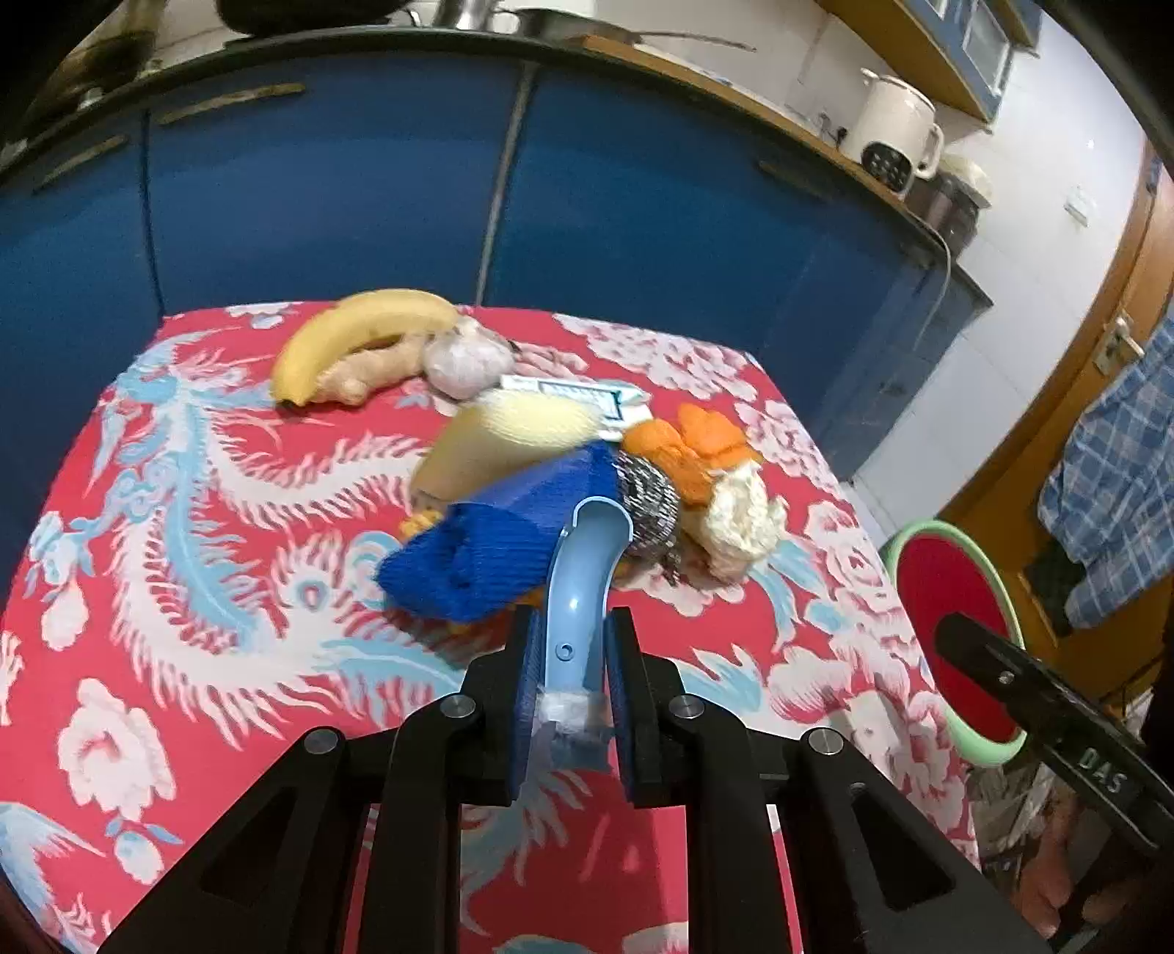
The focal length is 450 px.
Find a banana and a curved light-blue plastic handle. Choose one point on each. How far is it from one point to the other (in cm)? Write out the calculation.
Banana: pixel (368, 319), depth ≈ 25.7 cm
Curved light-blue plastic handle: pixel (596, 534), depth ≈ 12.8 cm
Offset in the image plane ≈ 19.1 cm
Depth offset = 25.7 - 12.8 = 12.9 cm
Total distance = sqrt(offset in the image plane^2 + depth offset^2) = sqrt(19.1^2 + 12.9^2) = 23.0 cm
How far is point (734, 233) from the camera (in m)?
0.50
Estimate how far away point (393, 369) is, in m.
0.25
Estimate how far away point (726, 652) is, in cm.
19.5
